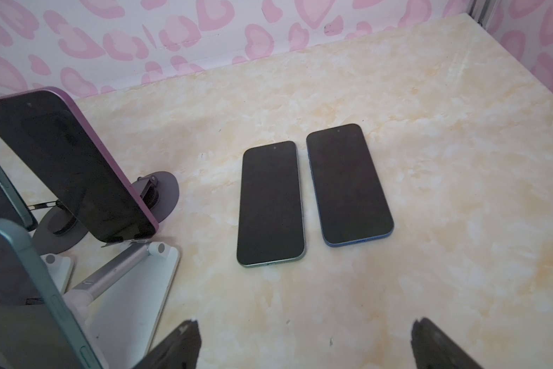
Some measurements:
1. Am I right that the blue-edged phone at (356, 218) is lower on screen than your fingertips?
No.
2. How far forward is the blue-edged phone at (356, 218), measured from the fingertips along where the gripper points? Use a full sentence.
Looking down the gripper's axis, the fingertips are behind the blue-edged phone at (356, 218) by 14 centimetres.
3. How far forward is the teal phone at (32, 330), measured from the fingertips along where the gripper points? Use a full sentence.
Looking down the gripper's axis, the fingertips are behind the teal phone at (32, 330) by 4 centimetres.
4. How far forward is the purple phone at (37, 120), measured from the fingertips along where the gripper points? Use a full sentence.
Looking down the gripper's axis, the fingertips are behind the purple phone at (37, 120) by 13 centimetres.
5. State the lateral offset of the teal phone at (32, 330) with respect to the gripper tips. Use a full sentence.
Measured sideways from the fingers, the position of the teal phone at (32, 330) is 17 centimetres left.
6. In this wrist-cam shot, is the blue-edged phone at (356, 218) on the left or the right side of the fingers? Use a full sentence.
The side of the gripper that the blue-edged phone at (356, 218) is on is the right.
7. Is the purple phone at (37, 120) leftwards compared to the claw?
Yes.
